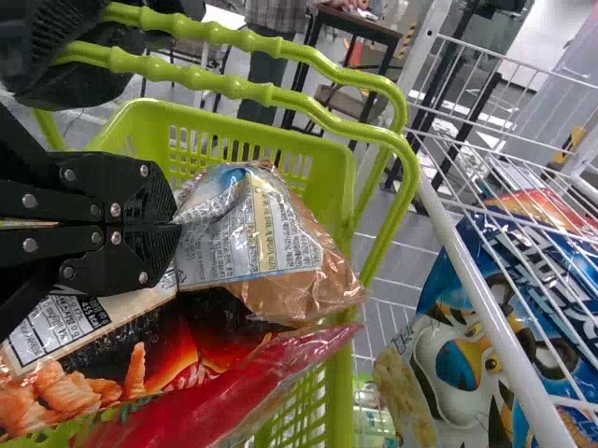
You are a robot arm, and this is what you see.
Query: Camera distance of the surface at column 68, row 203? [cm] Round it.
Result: about 11 centimetres
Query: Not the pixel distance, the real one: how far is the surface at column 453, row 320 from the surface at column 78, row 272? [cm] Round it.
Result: about 37 centimetres
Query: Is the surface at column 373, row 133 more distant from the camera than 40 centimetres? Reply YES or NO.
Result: NO
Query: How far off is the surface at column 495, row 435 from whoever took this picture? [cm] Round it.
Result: about 31 centimetres
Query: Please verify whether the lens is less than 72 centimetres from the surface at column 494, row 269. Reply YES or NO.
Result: YES
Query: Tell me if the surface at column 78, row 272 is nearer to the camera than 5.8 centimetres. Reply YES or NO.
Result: NO
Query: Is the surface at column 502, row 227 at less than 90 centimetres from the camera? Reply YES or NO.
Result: YES
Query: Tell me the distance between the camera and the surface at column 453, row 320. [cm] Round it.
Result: about 39 centimetres
